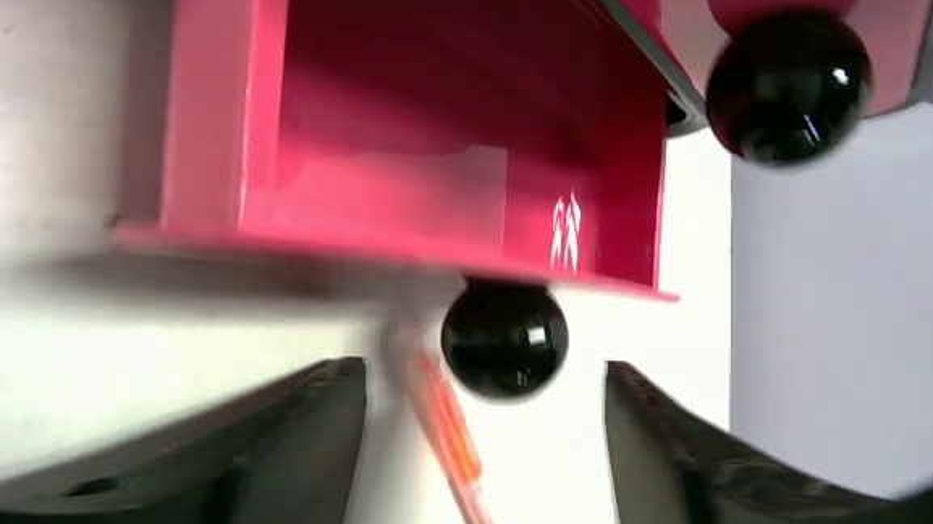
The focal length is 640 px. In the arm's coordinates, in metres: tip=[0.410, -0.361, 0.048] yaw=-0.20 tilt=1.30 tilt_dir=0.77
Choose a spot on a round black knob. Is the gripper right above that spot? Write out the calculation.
Round black knob: at (788, 84)
Spot straight below the gripper: (482, 373)
Error right in the image ≈ -0.003 m
Error up in the image ≈ 0.056 m
Image right, in the arm's axes = (cos(yaw), sin(yaw)) = (cos(-0.20), sin(-0.20)) = (0.980, -0.199)
Image up, in the arm's axes = (-sin(yaw), cos(yaw)) = (0.199, 0.980)
Move = error right × image right + error up × image up = -0.003 × (0.980, -0.199) + 0.056 × (0.199, 0.980) = (0.008, 0.055) m
Target = tip + move = (0.410, -0.361) + (0.008, 0.055) = (0.418, -0.306) m
Distance to move = √(0.008² + 0.055²) = 0.056 m
Lined up (within 0.02 m)? 0.056 ≥ 0.02, so no
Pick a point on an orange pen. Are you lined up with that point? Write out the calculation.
Orange pen: at (432, 397)
Spot straight below the gripper: (482, 373)
Error right in the image ≈ 0.021 m (measured parallel to the ground, though from here the point appears left of the landing spot)
Error up in the image ≈ -0.009 m
Image right, in the arm's axes = (cos(yaw), sin(yaw)) = (cos(-0.20), sin(-0.20)) = (0.980, -0.199)
Image up, in the arm's axes = (-sin(yaw), cos(yaw)) = (0.199, 0.980)
Move = error right × image right + error up × image up = 0.021 × (0.980, -0.199) + (-0.009) × (0.199, 0.980) = (0.019, -0.013) m
Target = tip + move = (0.410, -0.361) + (0.019, -0.013) = (0.429, -0.374) m
Distance to move = √(0.019² + (-0.013)²) = 0.023 m
Lined up (within 0.02 m)? 0.023 ≥ 0.02, so no
